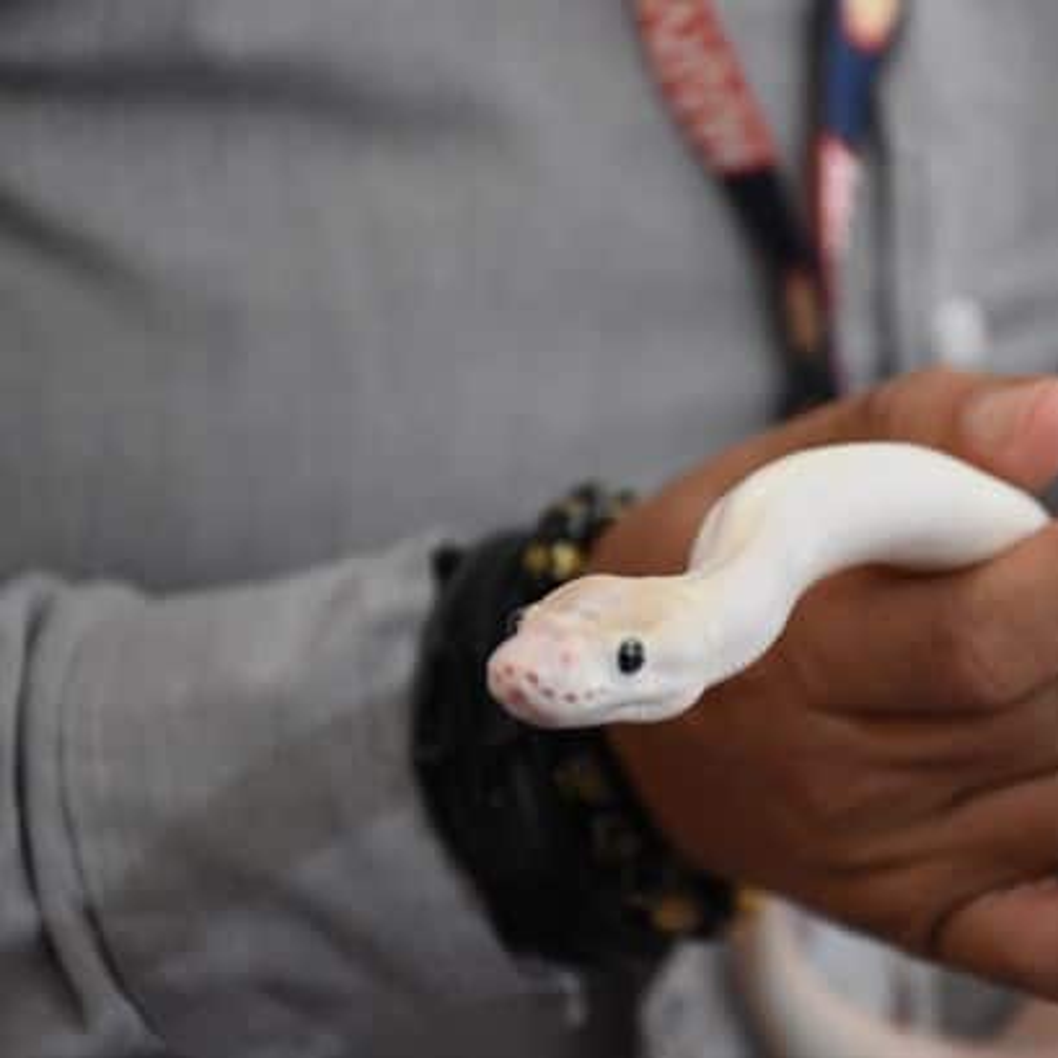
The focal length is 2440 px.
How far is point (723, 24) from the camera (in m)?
0.499
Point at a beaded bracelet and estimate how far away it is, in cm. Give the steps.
Position in the image: (544, 779)
Edges: (472, 552), (606, 960)
Size in pixels = √((606 - 472)² + (960 - 552)²) = 429 px
True size ≈ 7.2 cm
Distance = focal length × true size / size in pixels = 2440 × 7.2 / 429 = 41.0 cm
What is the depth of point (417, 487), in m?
0.487
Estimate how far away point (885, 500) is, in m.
0.333
